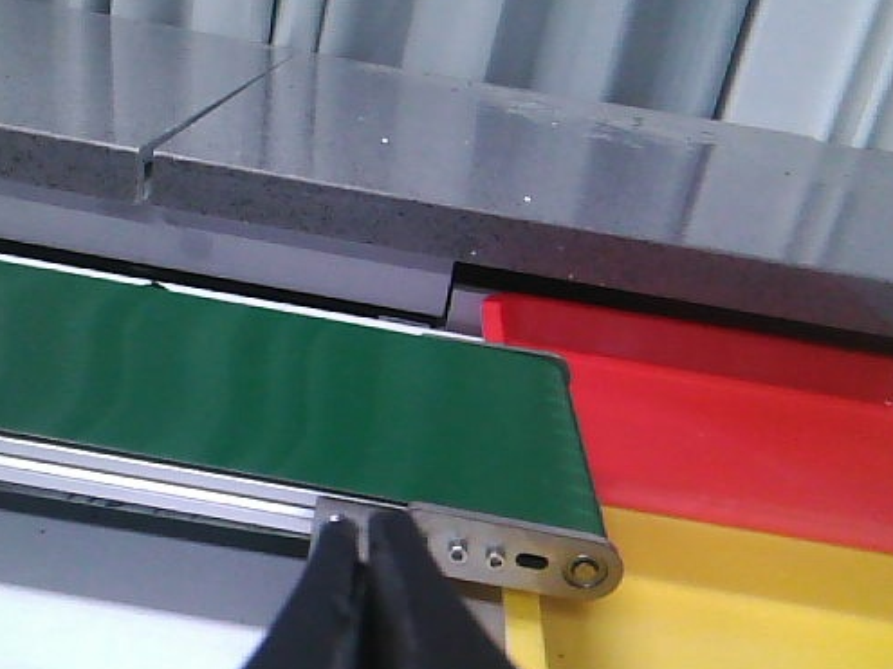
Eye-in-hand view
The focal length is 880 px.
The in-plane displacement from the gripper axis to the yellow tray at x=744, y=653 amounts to 160 millimeters to the right and 183 millimeters down.
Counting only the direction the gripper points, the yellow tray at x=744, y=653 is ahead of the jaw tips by 206 millimeters.
